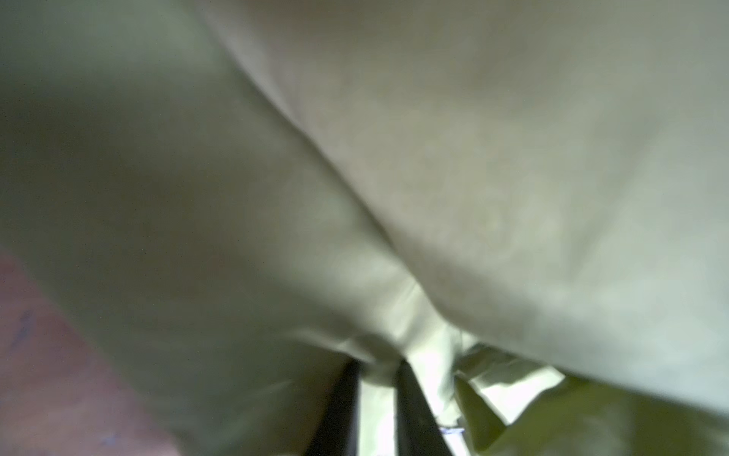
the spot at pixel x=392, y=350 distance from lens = 9.5 cm
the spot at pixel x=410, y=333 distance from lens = 9.7 cm
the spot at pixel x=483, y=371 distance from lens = 12.1 cm
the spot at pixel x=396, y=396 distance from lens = 9.0 cm
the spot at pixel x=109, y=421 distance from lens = 6.5 cm
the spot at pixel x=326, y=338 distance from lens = 8.3 cm
